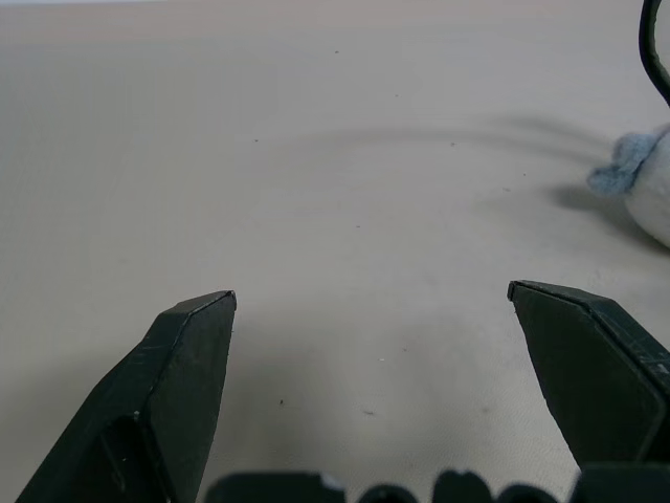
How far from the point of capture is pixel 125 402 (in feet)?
0.20

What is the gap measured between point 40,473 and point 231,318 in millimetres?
52

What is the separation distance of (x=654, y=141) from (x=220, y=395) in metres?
0.22

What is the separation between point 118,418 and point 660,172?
22.4 cm

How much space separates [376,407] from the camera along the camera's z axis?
0.14 m

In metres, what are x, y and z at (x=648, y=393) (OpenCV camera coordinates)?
(0.047, 0.021, 0.060)

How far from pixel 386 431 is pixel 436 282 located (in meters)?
0.07

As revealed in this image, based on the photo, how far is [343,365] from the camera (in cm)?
14.8

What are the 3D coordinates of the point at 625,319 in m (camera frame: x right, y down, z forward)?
(0.052, 0.012, 0.073)

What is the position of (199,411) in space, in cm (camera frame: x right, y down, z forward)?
(-2.5, 2.9, 7.6)

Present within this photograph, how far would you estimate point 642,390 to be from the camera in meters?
0.06

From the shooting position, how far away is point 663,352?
0.07 meters

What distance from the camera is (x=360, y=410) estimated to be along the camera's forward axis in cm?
13.7

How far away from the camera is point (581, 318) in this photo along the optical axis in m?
0.08

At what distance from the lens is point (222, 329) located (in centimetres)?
9.4

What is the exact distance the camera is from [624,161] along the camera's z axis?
0.638ft
